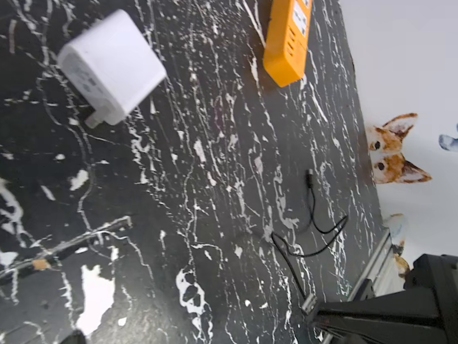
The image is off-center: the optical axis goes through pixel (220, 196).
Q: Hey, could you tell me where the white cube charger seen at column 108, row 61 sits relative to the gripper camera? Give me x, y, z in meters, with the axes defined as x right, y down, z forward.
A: (-0.066, -0.078, 0.174)
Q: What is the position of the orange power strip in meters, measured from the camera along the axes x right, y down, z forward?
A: (0.101, -0.224, 0.355)
